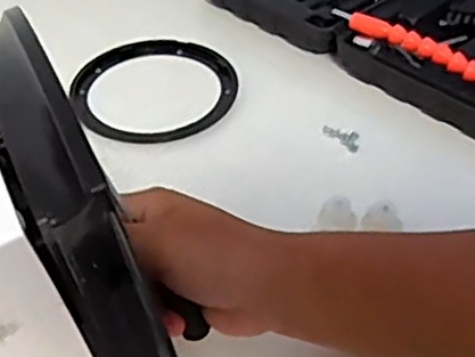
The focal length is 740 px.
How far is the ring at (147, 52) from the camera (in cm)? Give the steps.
Endpoints: (69, 98), (239, 86)
Physical size ≈ 13.8 cm
Apparent size = √((239 - 69)² + (98 - 86)²) = 170 px
Depth = focal length × physical size / apparent size = 740 × 13.8 / 170 = 60.1 cm
